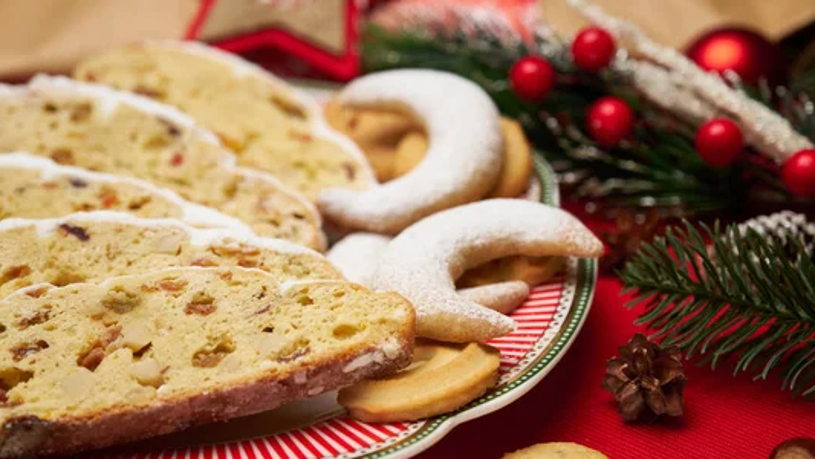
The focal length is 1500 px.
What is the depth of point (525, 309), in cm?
37.9
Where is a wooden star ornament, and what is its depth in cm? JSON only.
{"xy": [288, 2], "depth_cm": 54.7}
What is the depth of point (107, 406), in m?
0.33
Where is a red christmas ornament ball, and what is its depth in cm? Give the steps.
Position in the image: (737, 54)
Edges: (691, 43), (782, 66)
Size in the image = √((782 − 691)² + (66 − 43)²) = 94 px
Real size ≈ 3.0 cm
Depth = focal length × real size ÷ size in the image = 1500 × 3.0 ÷ 94 = 47.9 cm
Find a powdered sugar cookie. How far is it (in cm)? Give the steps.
Position in the image: (465, 248)
Edges: (376, 288), (575, 218)
Size in the image = √((575 − 376)² + (288 − 218)²) = 211 px
Real size ≈ 5.3 cm
Depth = focal length × real size ÷ size in the image = 1500 × 5.3 ÷ 211 = 37.7 cm
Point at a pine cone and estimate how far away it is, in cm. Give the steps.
Position in the image: (646, 380)
Edges: (623, 346), (670, 415)
Size in the image = √((670 − 623)² + (415 − 346)²) = 83 px
Real size ≈ 2.0 cm
Depth = focal length × real size ÷ size in the image = 1500 × 2.0 ÷ 83 = 36.1 cm
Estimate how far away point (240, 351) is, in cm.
34.3
